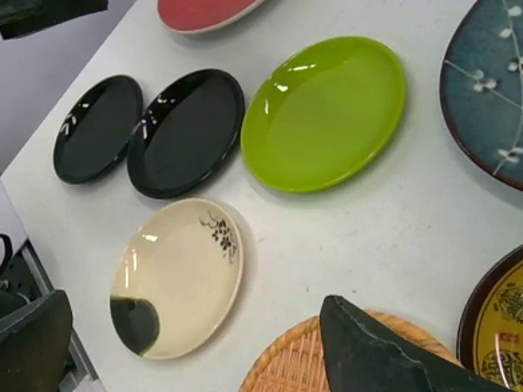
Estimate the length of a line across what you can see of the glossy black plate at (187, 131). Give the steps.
True size: about 14.8 cm
Edge pixels: (135, 185), (237, 83)
Size in the image = sqrt((237 - 135)^2 + (185 - 83)^2) = 144 px
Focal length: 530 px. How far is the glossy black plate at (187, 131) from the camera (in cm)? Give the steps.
Depth = focal length * true size / size in the image = 530 * 14.8 / 144 = 54.5 cm
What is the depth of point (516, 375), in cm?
30.0
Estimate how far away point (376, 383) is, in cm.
9.9
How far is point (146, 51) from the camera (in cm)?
66.7
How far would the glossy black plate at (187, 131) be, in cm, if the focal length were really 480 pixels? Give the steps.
Depth = focal length * true size / size in the image = 480 * 14.8 / 144 = 49.3 cm
